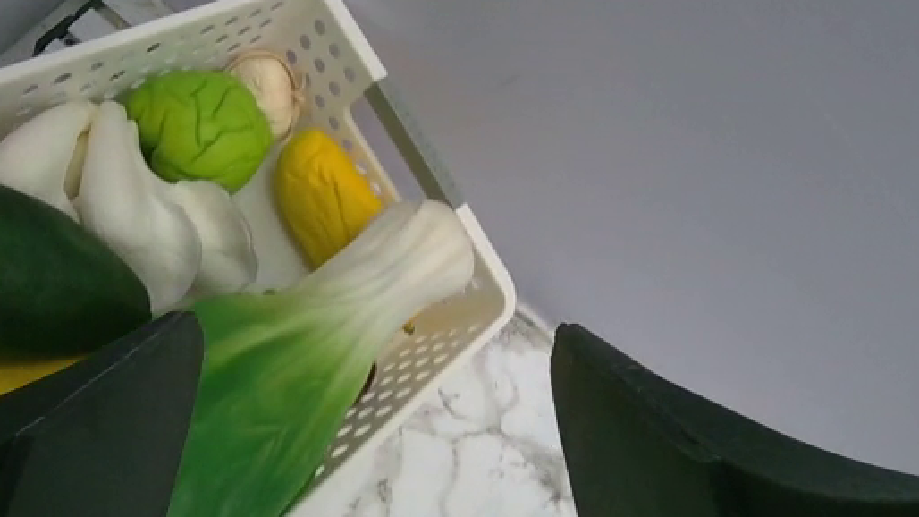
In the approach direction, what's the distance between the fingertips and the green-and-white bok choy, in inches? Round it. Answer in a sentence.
In the pointing direction, the distance still to close between the jaws and the green-and-white bok choy is 2 in.
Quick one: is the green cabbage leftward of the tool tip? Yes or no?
yes
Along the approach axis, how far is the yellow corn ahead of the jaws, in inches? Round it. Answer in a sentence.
Counting only the direction the gripper points, the yellow corn is ahead of the jaw tips by 7 in.
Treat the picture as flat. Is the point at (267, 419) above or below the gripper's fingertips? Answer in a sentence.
In the picture, the point at (267, 419) is below the gripper's fingertips.
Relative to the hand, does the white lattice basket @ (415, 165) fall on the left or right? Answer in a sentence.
The lateral correction needed for the white lattice basket is to the right.
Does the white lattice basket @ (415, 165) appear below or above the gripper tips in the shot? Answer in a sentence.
In the shot, the white lattice basket @ (415, 165) is above the gripper tips.
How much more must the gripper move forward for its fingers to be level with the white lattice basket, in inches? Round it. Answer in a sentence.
Depth-wise, along the approach, the white lattice basket lies in front of the fingers by 8 in.
